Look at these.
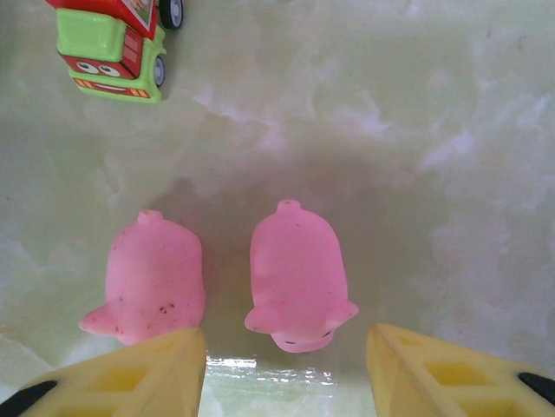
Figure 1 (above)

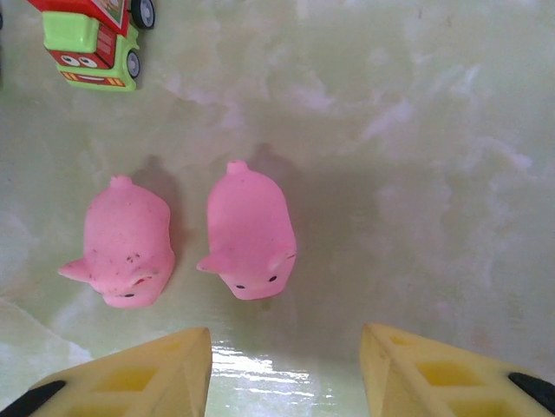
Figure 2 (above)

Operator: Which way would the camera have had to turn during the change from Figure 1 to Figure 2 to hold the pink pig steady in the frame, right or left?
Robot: left
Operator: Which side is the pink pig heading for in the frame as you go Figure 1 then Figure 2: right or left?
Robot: left
